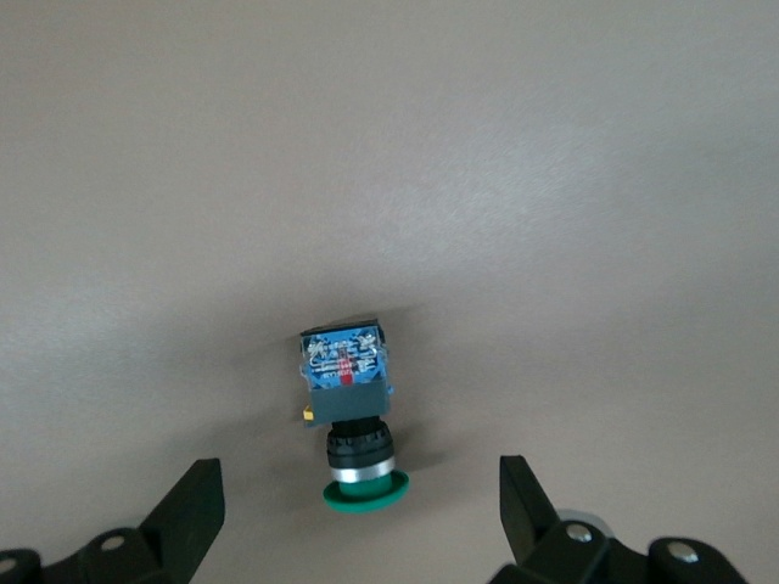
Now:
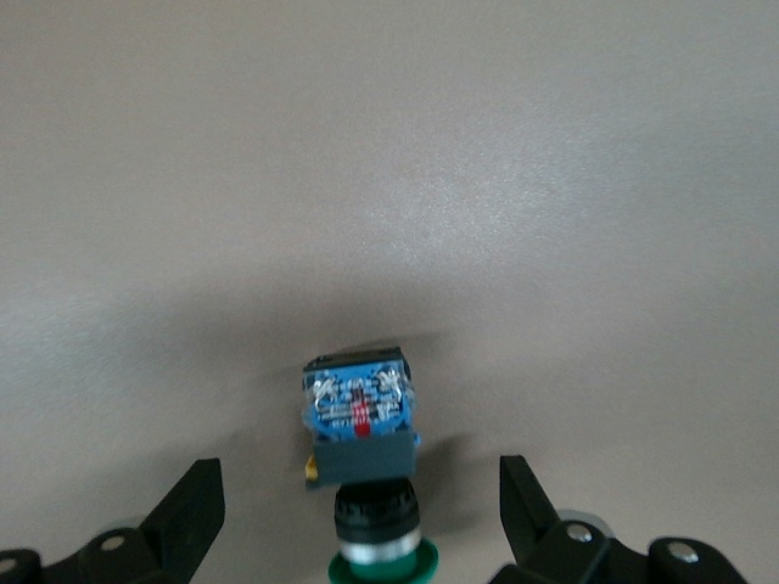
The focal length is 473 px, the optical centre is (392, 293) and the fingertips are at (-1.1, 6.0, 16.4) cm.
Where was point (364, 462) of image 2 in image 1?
[348, 405]
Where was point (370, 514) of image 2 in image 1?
[354, 445]
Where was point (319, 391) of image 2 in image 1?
[313, 350]
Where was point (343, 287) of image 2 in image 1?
[333, 272]
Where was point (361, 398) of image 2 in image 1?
[345, 356]
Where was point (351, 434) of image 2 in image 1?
[337, 383]
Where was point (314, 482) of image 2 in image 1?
[311, 421]
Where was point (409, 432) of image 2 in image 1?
[383, 382]
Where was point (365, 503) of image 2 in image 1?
[350, 437]
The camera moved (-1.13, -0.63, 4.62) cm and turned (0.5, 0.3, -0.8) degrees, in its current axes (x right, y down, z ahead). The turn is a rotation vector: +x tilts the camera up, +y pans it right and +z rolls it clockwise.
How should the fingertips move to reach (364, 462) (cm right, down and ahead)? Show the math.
Match in image 1: (348, 405)
Lens distortion: small
Without the rotation = (348, 405) rotated by (-0.5, -0.3, 0.8) degrees = (344, 409)
Shift in y = 409 - 462 = -53 px
Pixels from centre = 409 - 293 = 116 px
Depth = (focal length * move down - pixels from centre * move ahead) / shift = (473 * (-0.63) - 116 * 4.62) / (-53) = (-297.99 - 535.92) / (-53) = -833.91 / (-53) = 15.7 cm
Right of the camera = (x - centre x) * depth / focal length = (364 - 392) * 15.7 / 473 = -0.9 cm
Down from the camera = (y - centre y) * depth / focal length = (462 - 293) * 15.7 / 473 = 5.6 cm
Offset = (right, down, depth) - fingertips = (-0.9, 5.6, 15.7) - (-1.1, 6.0, 16.4) = (0.2, -0.4, -0.7) cm
Between the fingers? yes
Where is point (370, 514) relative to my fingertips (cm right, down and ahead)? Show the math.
Match in image 1: (354, 445)
Lens distortion: small
Without the rotation = (354, 445) rotated by (-0.5, -0.3, 0.8) degrees = (349, 449)
Shift in y = 449 - 514 = -65 px
Pixels from centre = 449 - 293 = 156 px
Depth = (focal length * move down - pixels from centre * move ahead) / shift = (473 * (-0.63) - 156 * 4.62) / (-65) = (-297.99 - 720.72) / (-65) = -1018.71 / (-65) = 15.7 cm
Right of the camera = (x - centre x) * depth / focal length = (370 - 392) * 15.7 / 473 = -0.7 cm
Down from the camera = (y - centre y) * depth / focal length = (514 - 293) * 15.7 / 473 = 7.3 cm
Offset = (right, down, depth) - fingertips = (-0.7, 7.3, 15.7) - (-1.1, 6.0, 16.4) = (0.4, 1.3, -0.7) cm
Between the fingers? maybe
